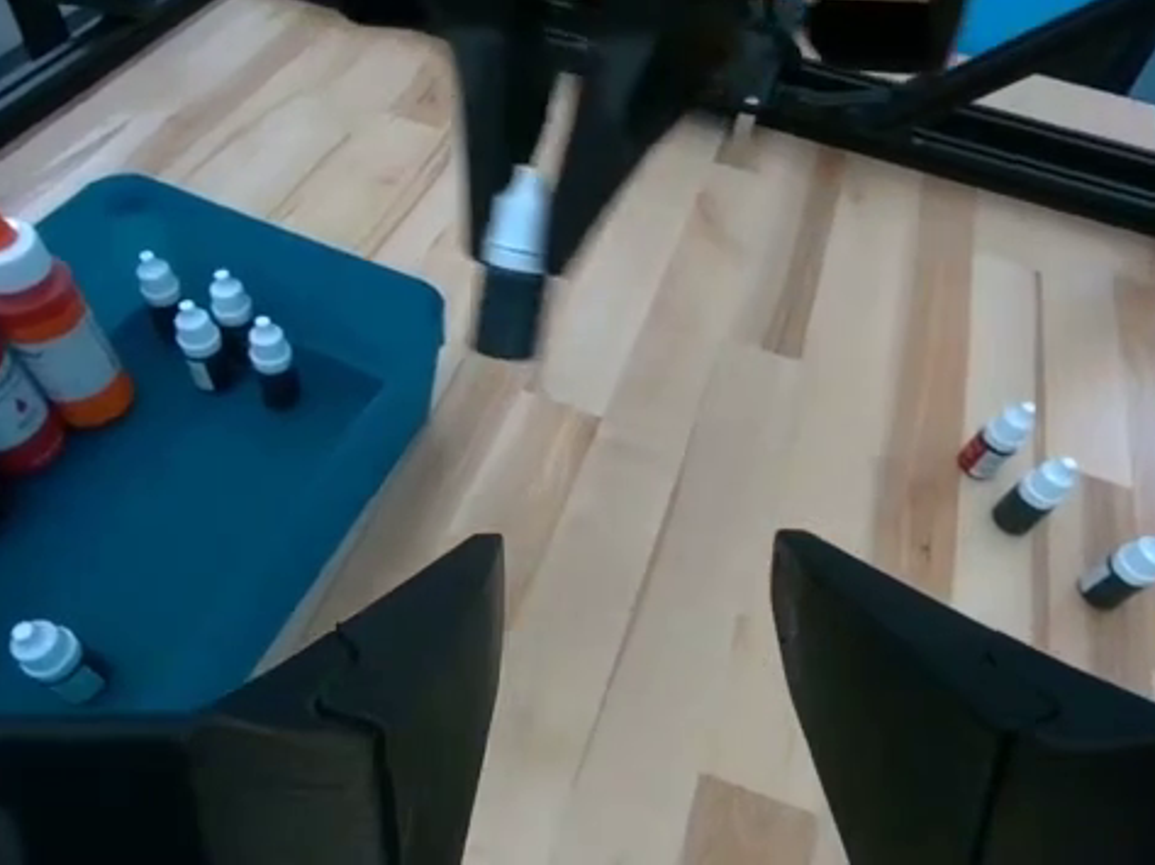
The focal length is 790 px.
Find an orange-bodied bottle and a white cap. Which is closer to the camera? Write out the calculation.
Orange-bodied bottle: pixel (28, 296), depth ~ 30.0 cm
White cap: pixel (522, 208), depth ~ 19.7 cm
Compare the depths: 19.7 < 30.0
Closer to the camera: white cap
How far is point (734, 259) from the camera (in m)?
0.477
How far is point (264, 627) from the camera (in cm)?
29.6
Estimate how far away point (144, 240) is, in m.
0.384
